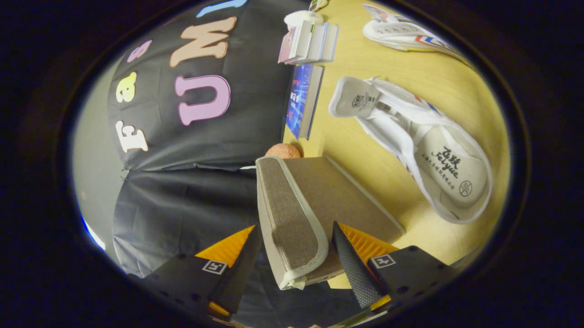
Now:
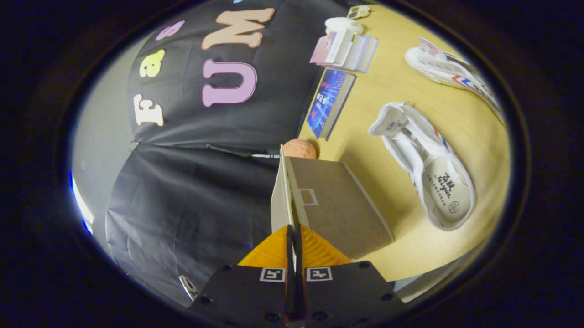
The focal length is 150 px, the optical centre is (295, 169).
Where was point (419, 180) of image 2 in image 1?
[412, 162]
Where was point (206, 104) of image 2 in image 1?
[185, 122]
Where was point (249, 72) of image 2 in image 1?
[221, 83]
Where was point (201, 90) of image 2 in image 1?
[177, 109]
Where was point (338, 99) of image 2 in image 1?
[310, 94]
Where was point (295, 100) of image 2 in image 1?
[272, 106]
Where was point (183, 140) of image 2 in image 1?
[170, 163]
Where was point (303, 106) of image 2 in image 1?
[282, 110]
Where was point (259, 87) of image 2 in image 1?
[234, 97]
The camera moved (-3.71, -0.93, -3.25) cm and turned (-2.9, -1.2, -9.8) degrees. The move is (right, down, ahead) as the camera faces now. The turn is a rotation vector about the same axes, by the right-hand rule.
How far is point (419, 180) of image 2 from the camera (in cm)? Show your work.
Match in image 1: (412, 162)
Lens distortion: too large to triangulate
Depth by eye ≈ 12.3 cm
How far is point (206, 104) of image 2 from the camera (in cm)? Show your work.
Match in image 1: (185, 122)
Lens distortion: too large to triangulate
Depth by eye ≈ 69.2 cm
